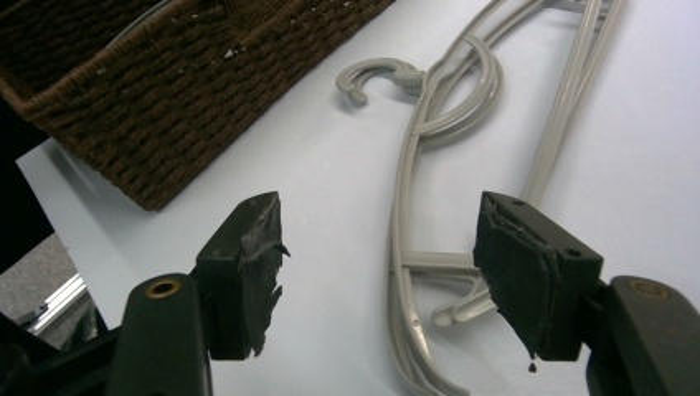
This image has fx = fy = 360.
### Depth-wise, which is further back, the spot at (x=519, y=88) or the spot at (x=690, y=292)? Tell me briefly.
The spot at (x=519, y=88), it's more distant.

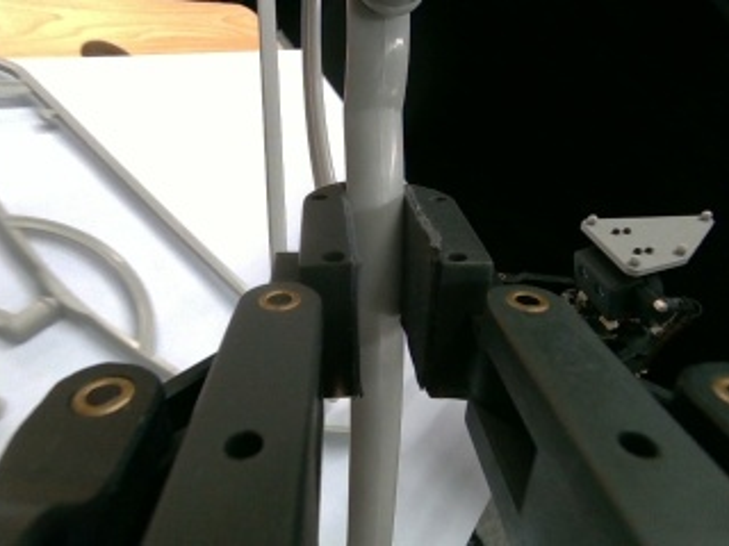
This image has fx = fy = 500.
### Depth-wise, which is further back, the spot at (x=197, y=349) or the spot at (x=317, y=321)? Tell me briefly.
The spot at (x=197, y=349), it's more distant.

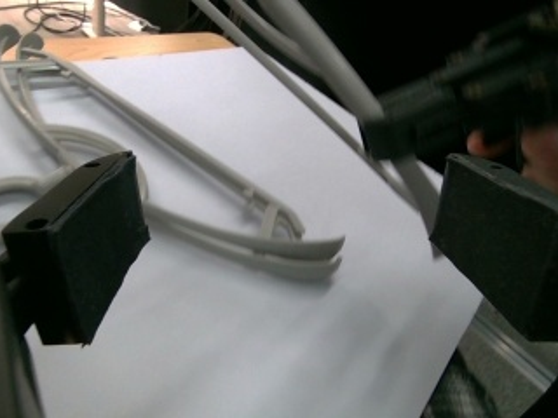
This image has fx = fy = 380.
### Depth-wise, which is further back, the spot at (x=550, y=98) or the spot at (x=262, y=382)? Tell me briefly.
The spot at (x=262, y=382), it's more distant.

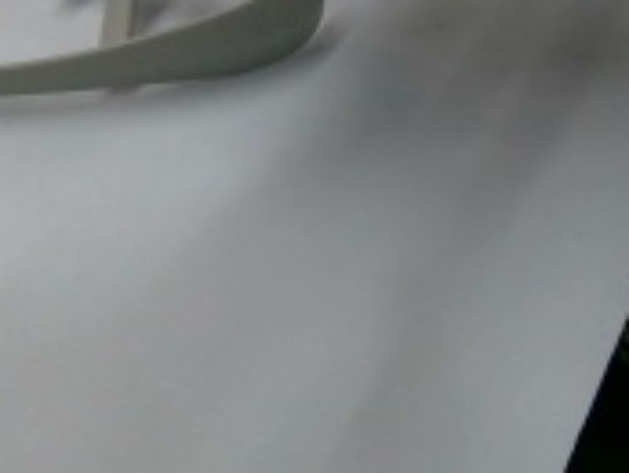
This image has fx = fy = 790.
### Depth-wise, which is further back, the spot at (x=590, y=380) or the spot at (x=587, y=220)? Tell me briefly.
The spot at (x=587, y=220), it's more distant.

